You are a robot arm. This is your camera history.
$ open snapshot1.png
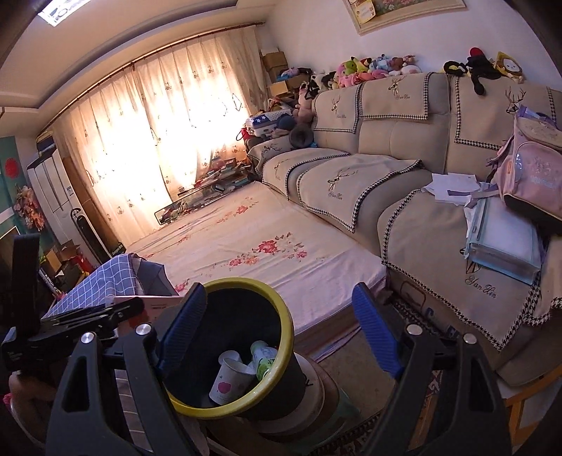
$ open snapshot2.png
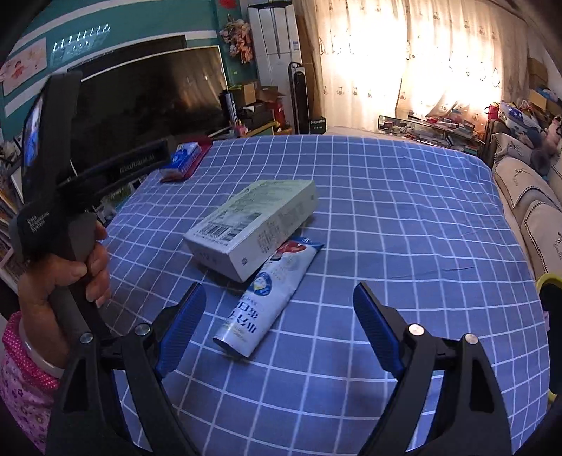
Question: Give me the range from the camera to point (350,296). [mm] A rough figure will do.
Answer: That's 155 millimeters.

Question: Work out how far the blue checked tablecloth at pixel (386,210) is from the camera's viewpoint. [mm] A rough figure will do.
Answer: The camera is 222 millimeters from the blue checked tablecloth at pixel (386,210).

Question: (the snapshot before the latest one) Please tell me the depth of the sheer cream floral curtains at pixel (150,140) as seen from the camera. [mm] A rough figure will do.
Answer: It's 2106 millimeters away.

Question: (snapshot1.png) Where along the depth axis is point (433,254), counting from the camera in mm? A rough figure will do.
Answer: 529 millimeters or so.

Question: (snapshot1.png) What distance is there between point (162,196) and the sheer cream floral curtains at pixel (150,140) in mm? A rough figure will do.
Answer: It comes to 741 millimeters.

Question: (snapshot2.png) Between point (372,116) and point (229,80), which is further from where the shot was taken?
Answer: Point (372,116) is the more distant one.

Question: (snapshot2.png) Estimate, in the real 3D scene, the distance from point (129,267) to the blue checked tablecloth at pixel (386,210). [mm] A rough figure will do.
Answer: Close to 305 millimeters.

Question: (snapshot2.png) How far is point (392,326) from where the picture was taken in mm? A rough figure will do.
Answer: It's 70 millimeters away.

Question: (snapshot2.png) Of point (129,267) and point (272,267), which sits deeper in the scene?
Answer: That would be point (129,267).

